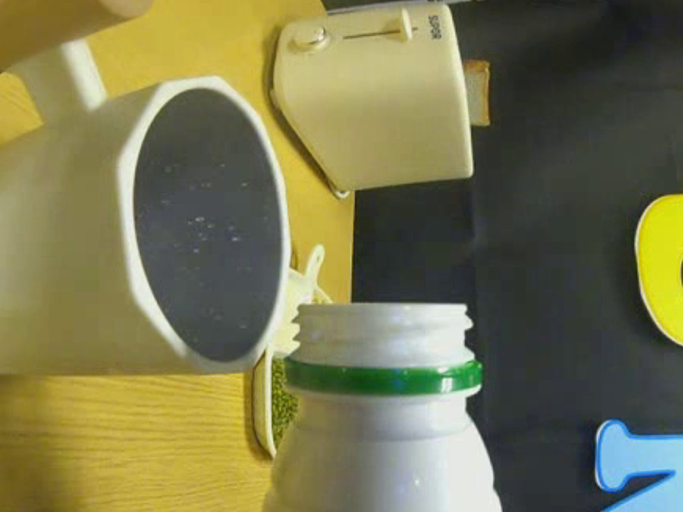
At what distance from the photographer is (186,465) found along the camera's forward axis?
25.1 cm

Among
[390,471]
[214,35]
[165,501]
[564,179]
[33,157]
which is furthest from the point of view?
[564,179]

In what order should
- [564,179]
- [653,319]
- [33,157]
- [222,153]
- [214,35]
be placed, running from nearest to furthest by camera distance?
[33,157]
[222,153]
[214,35]
[653,319]
[564,179]

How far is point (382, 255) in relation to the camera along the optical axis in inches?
30.94

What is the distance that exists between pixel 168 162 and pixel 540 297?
0.669 meters

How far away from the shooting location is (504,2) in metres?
0.955

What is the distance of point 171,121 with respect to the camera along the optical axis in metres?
0.123

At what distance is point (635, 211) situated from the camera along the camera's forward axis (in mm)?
729

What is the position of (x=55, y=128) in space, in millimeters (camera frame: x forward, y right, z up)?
(104, -65, 38)

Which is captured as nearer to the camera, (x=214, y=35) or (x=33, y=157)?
(x=33, y=157)

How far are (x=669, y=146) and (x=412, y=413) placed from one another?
35.89 inches

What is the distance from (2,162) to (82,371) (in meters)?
0.066

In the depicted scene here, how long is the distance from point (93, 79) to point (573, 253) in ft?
2.433

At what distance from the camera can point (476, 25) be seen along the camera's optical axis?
3.079 feet

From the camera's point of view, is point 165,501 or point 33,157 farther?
point 165,501

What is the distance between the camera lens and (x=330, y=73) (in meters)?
0.423

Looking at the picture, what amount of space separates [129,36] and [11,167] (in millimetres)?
204

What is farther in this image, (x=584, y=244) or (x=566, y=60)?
(x=566, y=60)

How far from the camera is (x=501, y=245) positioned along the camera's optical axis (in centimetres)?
75.1

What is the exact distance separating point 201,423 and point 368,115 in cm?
32.5

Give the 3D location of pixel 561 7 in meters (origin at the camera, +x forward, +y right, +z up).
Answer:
(0.926, 0.438, 0.658)

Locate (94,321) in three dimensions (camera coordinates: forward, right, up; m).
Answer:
(0.095, -0.050, -0.012)

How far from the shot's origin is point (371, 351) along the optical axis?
3.48 inches
